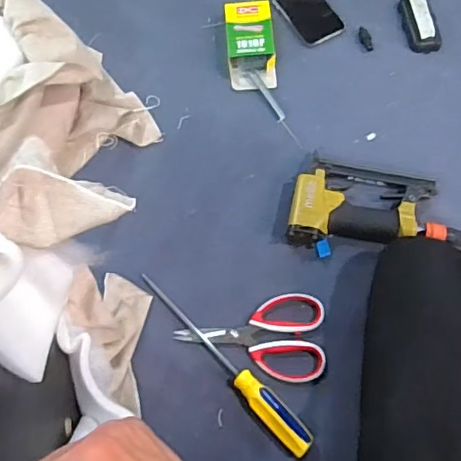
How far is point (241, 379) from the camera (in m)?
0.66
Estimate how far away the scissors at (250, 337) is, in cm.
68.4
